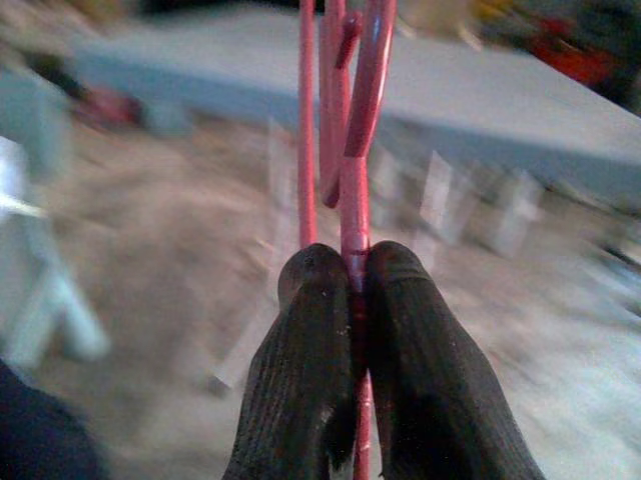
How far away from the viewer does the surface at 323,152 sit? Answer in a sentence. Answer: The surface at 323,152 appears at a camera distance of 0.12 m.
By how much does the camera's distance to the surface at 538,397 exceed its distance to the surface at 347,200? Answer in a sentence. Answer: The difference in camera distance, the surface at 538,397 minus the surface at 347,200, is 0.90 m.
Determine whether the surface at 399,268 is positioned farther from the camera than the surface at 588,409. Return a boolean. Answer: False
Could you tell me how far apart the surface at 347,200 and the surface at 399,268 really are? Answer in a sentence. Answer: The surface at 347,200 and the surface at 399,268 are 0.02 m apart.
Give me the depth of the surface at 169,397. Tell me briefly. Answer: The surface at 169,397 sits 0.88 m from the camera.
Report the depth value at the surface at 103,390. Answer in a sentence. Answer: The surface at 103,390 lies at roughly 0.87 m from the camera.
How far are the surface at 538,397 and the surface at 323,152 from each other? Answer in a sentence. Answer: A string stretched from the surface at 538,397 to the surface at 323,152 would measure 1.10 m.
